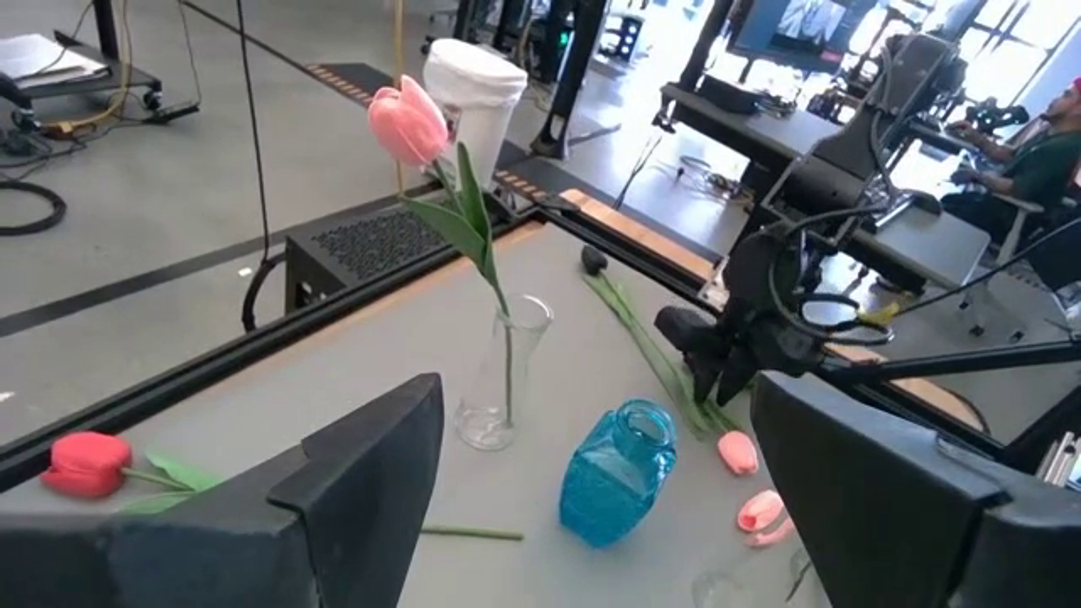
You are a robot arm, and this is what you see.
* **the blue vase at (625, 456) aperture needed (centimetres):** 6.3
